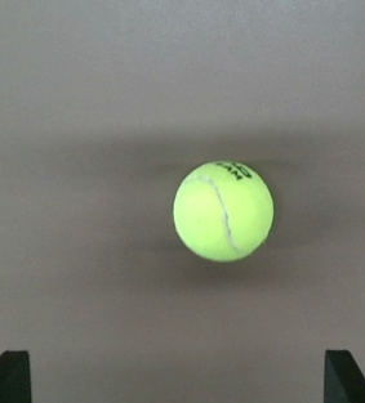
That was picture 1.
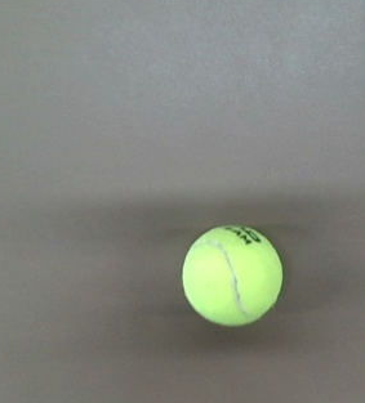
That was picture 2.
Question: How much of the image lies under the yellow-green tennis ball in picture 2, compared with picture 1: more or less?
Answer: Less

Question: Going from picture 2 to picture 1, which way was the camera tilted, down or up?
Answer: Down

